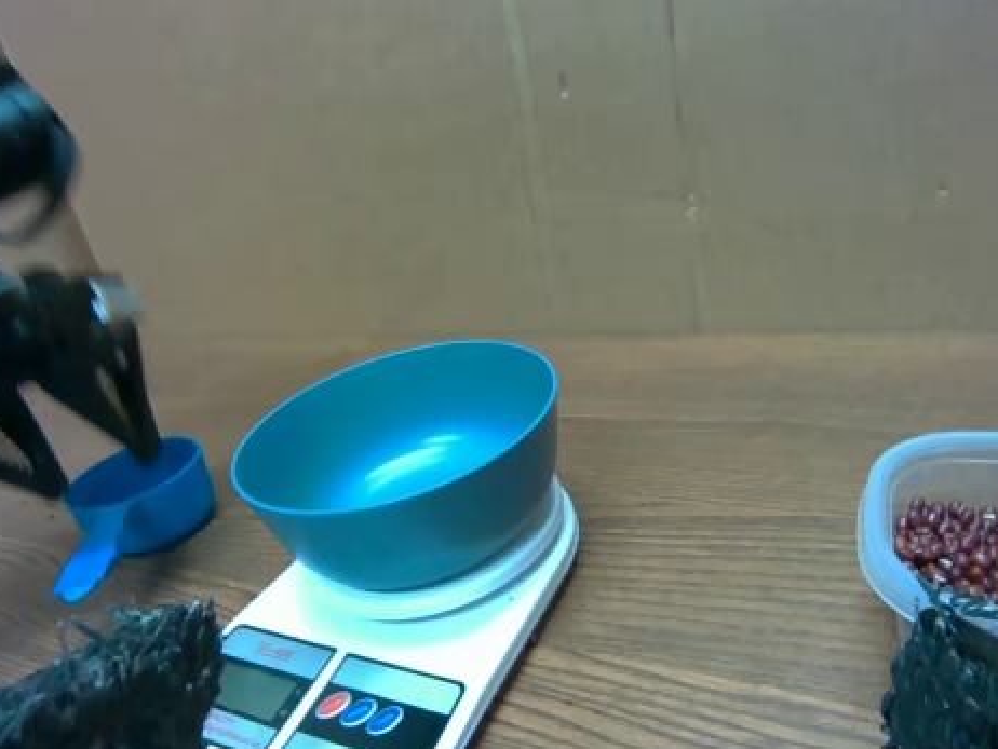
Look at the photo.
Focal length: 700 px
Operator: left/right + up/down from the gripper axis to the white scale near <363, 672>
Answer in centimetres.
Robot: left 9.2 centimetres, down 17.5 centimetres
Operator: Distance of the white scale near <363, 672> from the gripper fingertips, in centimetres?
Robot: 25.4 centimetres
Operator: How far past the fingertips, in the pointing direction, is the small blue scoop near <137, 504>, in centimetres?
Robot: 29.5 centimetres
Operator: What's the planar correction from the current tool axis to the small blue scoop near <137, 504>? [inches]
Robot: left 10.8 inches, down 7.1 inches
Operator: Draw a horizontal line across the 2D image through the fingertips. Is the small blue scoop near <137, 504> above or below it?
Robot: above
